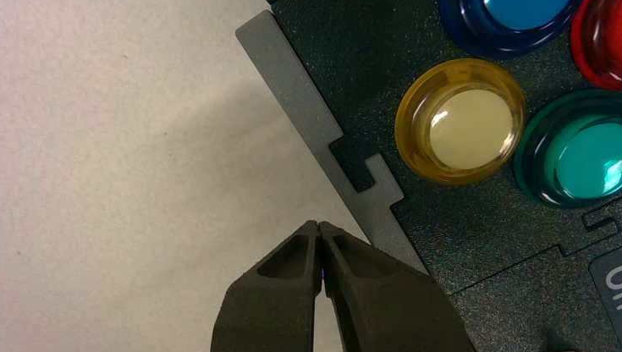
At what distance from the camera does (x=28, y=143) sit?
167mm

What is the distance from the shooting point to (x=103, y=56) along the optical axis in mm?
155

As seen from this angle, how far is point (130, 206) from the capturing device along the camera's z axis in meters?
0.180

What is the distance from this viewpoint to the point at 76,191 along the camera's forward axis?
0.576 ft

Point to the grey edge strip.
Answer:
(303,101)

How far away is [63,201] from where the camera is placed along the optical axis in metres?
0.177

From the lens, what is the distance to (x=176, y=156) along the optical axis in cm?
17.1

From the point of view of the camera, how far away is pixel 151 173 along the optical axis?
17.4cm

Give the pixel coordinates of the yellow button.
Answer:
(459, 123)
